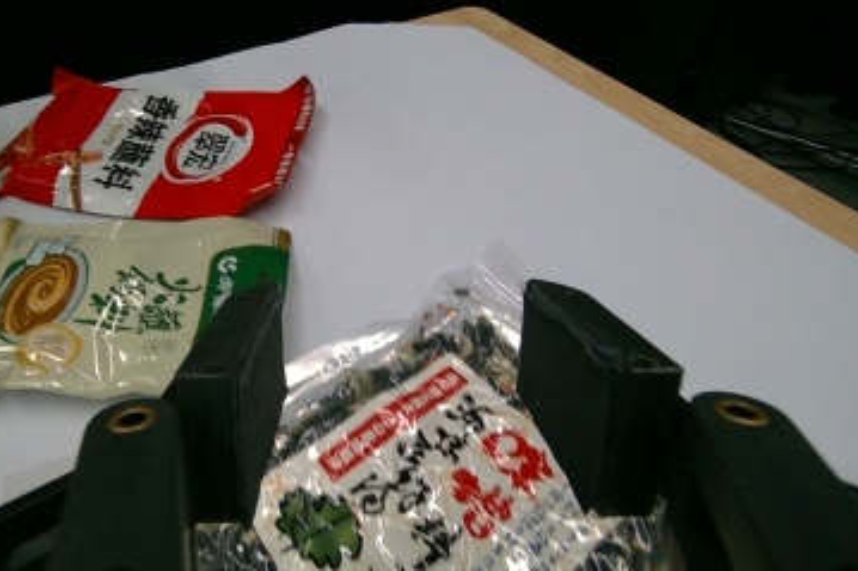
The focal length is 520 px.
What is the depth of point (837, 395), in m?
0.257
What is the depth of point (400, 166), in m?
0.381
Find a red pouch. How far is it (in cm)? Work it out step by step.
Location: (137, 154)
Edge pixels: (9, 141), (298, 150)
Size in the image = √((298 − 9)² + (150 − 141)²) = 289 px
True size ≈ 20.3 cm
Depth = focal length × true size ÷ size in the image = 520 × 20.3 ÷ 289 = 36.5 cm
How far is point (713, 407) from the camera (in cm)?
6.4
